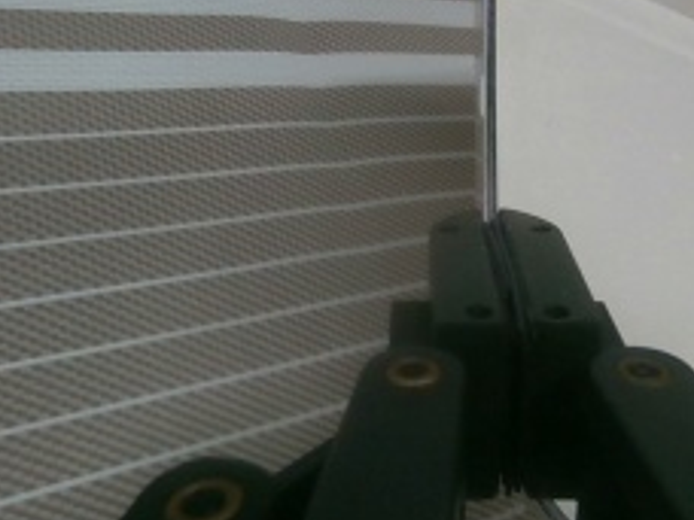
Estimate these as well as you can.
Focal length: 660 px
Q: So how far away from us is the surface at x=360, y=439 in this picture?
A: 12 cm B: 3 cm C: 6 cm D: 2 cm
A: C
Q: distance camera the surface at x=327, y=19
A: 35 cm B: 20 cm
A: B
Q: which one closer to camera, the surface at x=35, y=384 or the surface at x=512, y=357?
A: the surface at x=512, y=357 B: the surface at x=35, y=384
A: A
